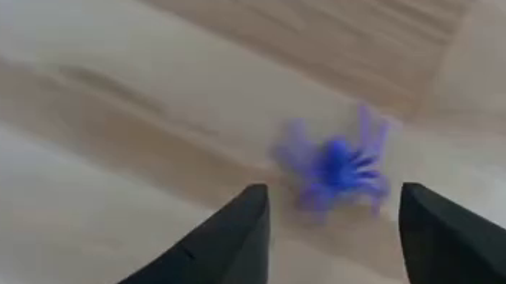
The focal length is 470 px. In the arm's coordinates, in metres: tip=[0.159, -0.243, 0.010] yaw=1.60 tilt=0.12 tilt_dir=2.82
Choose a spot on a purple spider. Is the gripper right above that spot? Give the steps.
Purple spider: pixel (334, 165)
Spot straight below the gripper: (332, 172)
Offset right in the image ≈ 0.001 m
Offset up in the image ≈ 0.002 m
Image right, in the arm's axes = (cos(yaw), sin(yaw)) = (cos(1.60), sin(1.60)) = (-0.029, 1.000)
Image up, in the arm's axes = (-sin(yaw), cos(yaw)) = (-1.000, -0.029)
Move = offset right × image right + offset up × image up = 0.001 × (-0.029, 1.000) + 0.002 × (-1.000, -0.029) = (-0.002, 0.001) m
Target = tip + move = (0.159, -0.243) + (-0.002, 0.001) = (0.157, -0.242) m
Distance to move = √((-0.002)² + 0.001²) = 0.002 m
Lined up (within 0.02 m)? 0.002 < 0.02, so yes
